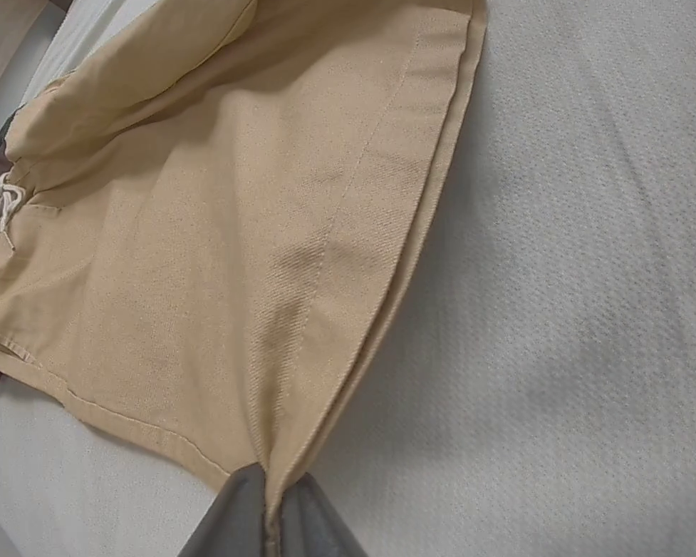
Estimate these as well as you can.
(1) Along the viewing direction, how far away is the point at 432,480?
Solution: Approximately 0.101 m.
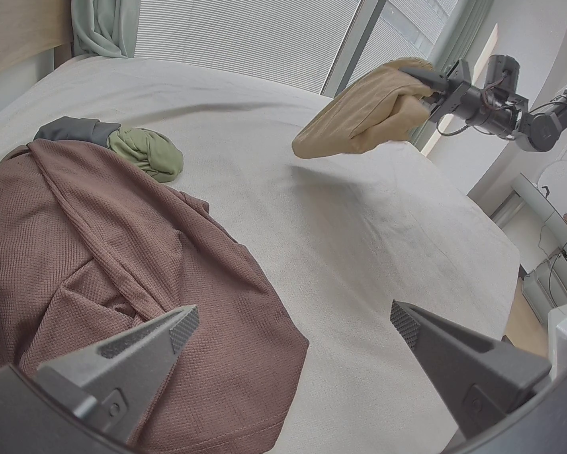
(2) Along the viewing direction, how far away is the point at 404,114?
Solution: Approximately 0.194 m.
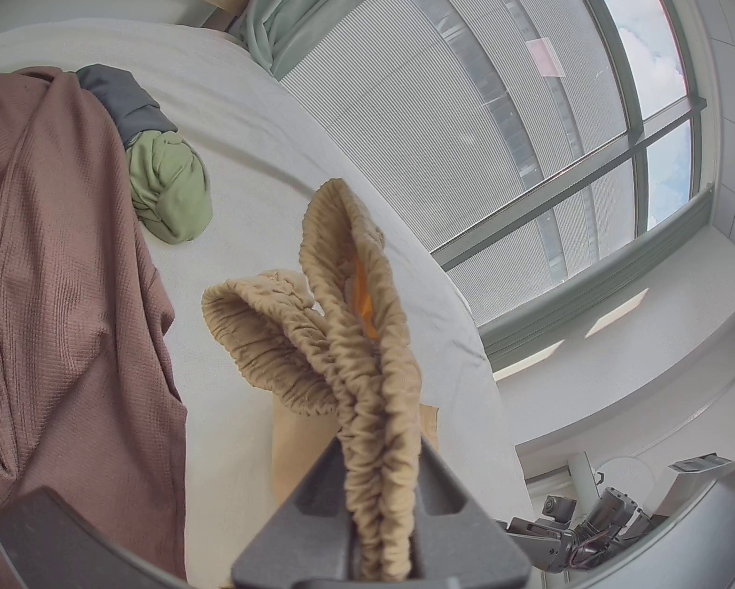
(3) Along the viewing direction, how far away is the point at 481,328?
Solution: Approximately 1.756 m.
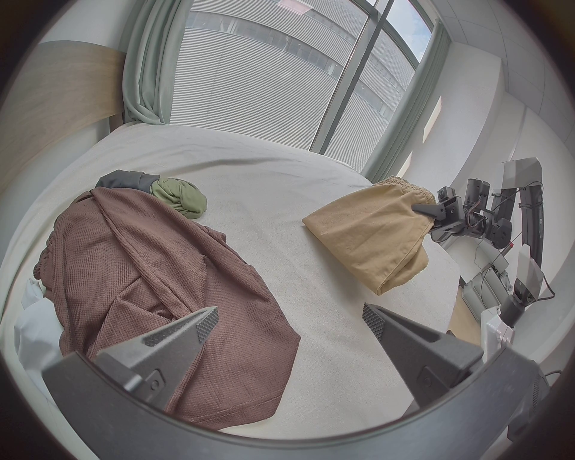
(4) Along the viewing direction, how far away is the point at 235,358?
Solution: Approximately 0.136 m.
